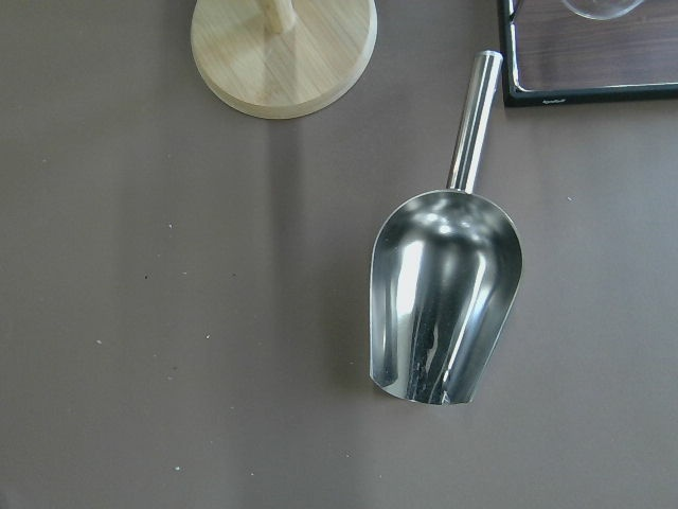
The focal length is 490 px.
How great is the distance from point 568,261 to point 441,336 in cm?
11.1

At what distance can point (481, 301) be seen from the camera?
330mm

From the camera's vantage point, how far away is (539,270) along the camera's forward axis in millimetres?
355

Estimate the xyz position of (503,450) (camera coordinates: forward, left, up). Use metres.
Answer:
(0.339, -0.113, -0.137)

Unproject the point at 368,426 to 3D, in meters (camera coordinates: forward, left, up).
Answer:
(0.350, -0.020, -0.124)

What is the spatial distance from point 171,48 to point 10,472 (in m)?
0.356

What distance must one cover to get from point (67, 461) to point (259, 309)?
0.183 metres

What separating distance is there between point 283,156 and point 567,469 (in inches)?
11.98

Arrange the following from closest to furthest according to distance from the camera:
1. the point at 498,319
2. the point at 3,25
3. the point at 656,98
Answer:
the point at 498,319
the point at 656,98
the point at 3,25

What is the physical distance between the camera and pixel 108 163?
0.398 m

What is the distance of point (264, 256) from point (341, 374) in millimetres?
106

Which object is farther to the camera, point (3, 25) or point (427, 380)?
point (3, 25)

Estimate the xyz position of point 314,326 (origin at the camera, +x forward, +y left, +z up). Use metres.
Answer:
(0.363, 0.019, -0.054)

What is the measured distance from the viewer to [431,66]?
38.6 centimetres

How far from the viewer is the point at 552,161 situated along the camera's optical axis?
36.5cm

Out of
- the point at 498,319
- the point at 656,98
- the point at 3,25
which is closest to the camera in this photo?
the point at 498,319

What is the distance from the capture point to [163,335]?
373mm

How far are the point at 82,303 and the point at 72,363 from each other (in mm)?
46

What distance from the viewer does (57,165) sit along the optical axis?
0.402 metres

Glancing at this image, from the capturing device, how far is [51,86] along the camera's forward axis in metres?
0.414

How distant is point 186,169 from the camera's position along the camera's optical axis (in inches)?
15.40

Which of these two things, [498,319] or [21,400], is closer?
[498,319]

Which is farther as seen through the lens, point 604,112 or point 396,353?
point 604,112
